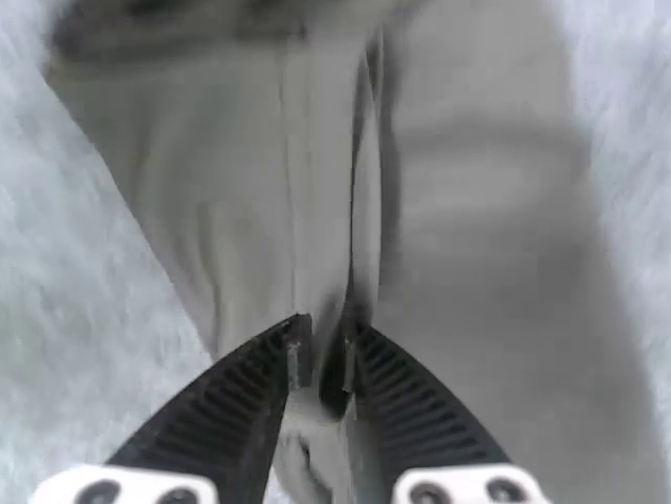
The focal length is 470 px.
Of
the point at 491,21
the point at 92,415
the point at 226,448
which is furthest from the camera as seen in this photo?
the point at 92,415

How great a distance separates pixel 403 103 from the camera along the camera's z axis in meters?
0.137

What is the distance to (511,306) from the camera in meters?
0.163

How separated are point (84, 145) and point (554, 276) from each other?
0.157 metres

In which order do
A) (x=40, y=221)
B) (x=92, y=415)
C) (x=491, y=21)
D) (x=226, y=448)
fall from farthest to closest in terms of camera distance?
(x=92, y=415) → (x=40, y=221) → (x=491, y=21) → (x=226, y=448)

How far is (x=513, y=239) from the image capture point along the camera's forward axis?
154 millimetres

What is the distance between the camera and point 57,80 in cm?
14.0

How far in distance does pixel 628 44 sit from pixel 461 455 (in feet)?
0.419

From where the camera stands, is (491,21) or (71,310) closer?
(491,21)

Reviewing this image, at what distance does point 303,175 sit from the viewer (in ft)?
0.473

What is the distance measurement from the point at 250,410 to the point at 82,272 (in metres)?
0.105

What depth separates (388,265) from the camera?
157 mm

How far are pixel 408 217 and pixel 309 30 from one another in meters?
0.061

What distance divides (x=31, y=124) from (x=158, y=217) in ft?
0.154

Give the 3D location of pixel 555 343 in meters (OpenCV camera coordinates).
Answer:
(0.074, 0.032, 0.169)

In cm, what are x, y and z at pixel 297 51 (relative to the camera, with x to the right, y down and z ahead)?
(-1.3, -5.6, 13.2)

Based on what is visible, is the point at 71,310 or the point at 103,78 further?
the point at 71,310

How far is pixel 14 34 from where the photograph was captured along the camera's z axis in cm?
13.5

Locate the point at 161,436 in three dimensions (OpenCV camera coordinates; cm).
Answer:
(-3.3, 3.3, 8.4)

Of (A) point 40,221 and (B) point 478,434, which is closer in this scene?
(B) point 478,434

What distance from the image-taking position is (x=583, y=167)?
5.87 inches

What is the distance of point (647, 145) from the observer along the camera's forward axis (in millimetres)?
150

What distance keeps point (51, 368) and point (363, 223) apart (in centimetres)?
13.6
